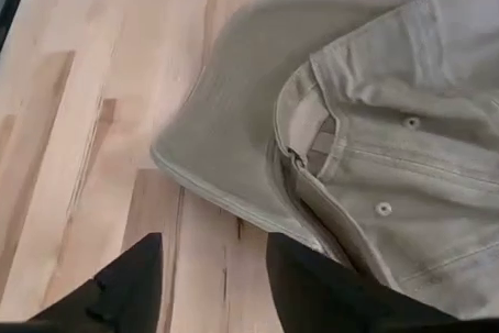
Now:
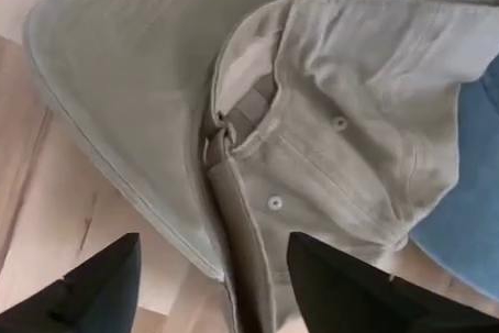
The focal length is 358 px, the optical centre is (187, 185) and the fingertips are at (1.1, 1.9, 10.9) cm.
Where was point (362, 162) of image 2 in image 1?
[452, 140]
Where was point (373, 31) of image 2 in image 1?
[382, 45]
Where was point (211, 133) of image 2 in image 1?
[288, 165]
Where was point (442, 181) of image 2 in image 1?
out of view
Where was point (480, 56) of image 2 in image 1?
[496, 5]
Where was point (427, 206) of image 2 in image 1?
out of view
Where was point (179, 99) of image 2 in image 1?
[257, 152]
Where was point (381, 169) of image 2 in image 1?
[482, 138]
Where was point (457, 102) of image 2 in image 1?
out of view
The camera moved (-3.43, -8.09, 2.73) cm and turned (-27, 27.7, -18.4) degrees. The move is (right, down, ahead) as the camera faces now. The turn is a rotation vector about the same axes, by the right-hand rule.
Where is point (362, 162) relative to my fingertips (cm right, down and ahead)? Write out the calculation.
In image 1: (452, 140)
Lens distortion: small
Without the rotation = (452, 140) rotated by (27, -27.7, 18.4) degrees = (284, 33)
Disparity in y = 33 - 162 = -129 px
Pixels from centre = 33 - 185 = -152 px
Depth = (focal length · move down - pixels from centre · move ahead) / disparity = (358 · (-8.09) - (-152) · 2.73) / (-129) = (-2896.22 - (-414.96)) / (-129) = -2481.26 / (-129) = 19.2 cm
Right of the camera = (x - centre x) · depth / focal length = (362 - 187) · 19.2 / 358 = 9.4 cm
Down from the camera = (y - centre y) · depth / focal length = (162 - 185) · 19.2 / 358 = -1.2 cm
From the fingertips = (right, down, depth) - fingertips = (9.4, -1.2, 19.2) - (1.1, 1.9, 10.9) = (8.3, -3.1, 8.3) cm
Would closing now pinch that exact spot? no
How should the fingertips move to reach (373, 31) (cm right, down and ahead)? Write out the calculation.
In image 1: (382, 45)
Lens distortion: small
Without the rotation = (382, 45) rotated by (27, -27.7, 18.4) degrees = (283, -99)
Disparity in y = -99 - 31 = -130 px
Pixels from centre = -99 - 185 = -284 px
Depth = (focal length · move down - pixels from centre · move ahead) / disparity = (358 · (-8.09) - (-284) · 2.73) / (-130) = (-2896.22 - (-775.32)) / (-130) = -2120.9 / (-130) = 16.3 cm
Right of the camera ≈ 8.6 cm
Down from the camera ≈ -7.1 cm
From the fingertips = (right, down, depth) - fingertips = (8.6, -7.1, 16.3) - (1.1, 1.9, 10.9) = (7.5, -9.0, 5.4) cm
Would closing now pinch that exact spot? no
